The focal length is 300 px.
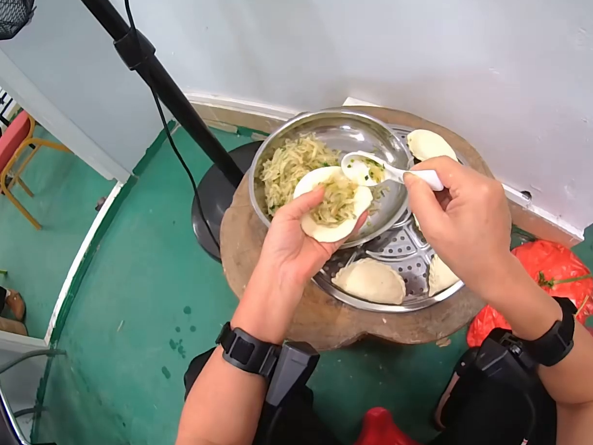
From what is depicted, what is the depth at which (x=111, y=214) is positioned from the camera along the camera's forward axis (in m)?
1.04

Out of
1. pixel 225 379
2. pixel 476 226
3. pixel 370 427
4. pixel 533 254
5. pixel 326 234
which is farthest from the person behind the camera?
pixel 533 254

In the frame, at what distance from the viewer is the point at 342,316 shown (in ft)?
1.20

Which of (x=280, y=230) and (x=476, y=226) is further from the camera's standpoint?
(x=280, y=230)

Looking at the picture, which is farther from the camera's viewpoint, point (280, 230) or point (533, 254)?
point (533, 254)

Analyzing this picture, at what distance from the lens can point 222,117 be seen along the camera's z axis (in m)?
0.97

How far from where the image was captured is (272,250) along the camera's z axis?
291 mm

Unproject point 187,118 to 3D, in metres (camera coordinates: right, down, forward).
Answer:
(-0.213, -0.205, 0.531)

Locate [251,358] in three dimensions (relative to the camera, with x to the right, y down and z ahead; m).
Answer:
(-0.045, 0.130, 0.265)

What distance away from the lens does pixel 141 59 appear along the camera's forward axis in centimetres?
37.2

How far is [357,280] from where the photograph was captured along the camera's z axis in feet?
1.18

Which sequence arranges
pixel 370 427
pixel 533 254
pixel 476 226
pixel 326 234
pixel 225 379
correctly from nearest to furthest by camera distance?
pixel 476 226, pixel 225 379, pixel 326 234, pixel 370 427, pixel 533 254

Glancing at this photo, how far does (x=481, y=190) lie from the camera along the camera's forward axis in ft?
0.56

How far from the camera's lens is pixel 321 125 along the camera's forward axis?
0.48 metres

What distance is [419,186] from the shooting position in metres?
0.21

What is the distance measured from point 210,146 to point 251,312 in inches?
17.76

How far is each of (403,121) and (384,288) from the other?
296 mm

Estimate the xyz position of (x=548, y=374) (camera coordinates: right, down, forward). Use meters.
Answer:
(0.233, 0.137, 0.177)

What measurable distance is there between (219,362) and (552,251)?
0.83 m

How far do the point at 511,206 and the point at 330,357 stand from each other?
0.60 meters

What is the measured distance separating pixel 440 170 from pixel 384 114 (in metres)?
0.33

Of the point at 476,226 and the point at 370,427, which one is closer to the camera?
the point at 476,226

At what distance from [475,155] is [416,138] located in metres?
0.11
